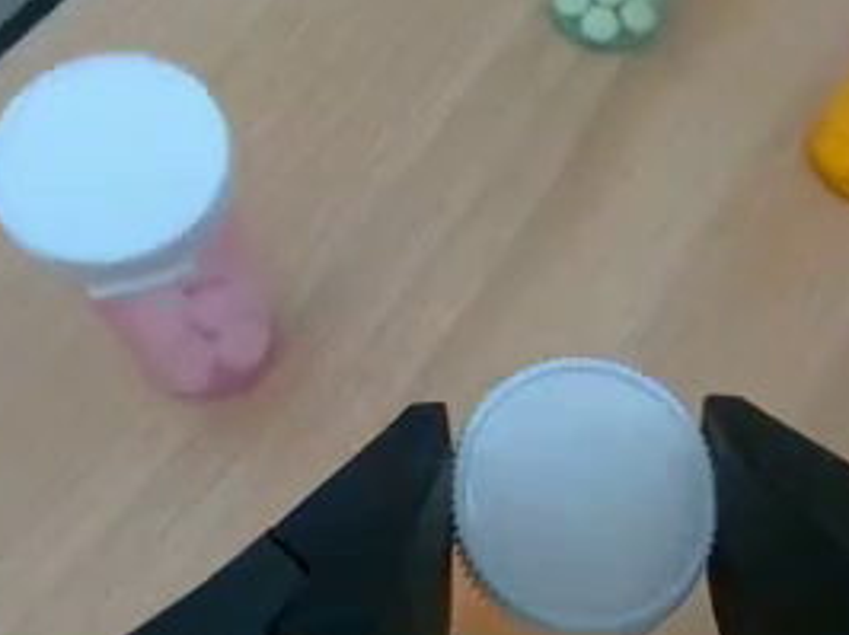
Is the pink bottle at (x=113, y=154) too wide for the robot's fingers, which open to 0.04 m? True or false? False
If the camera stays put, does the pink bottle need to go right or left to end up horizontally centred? right
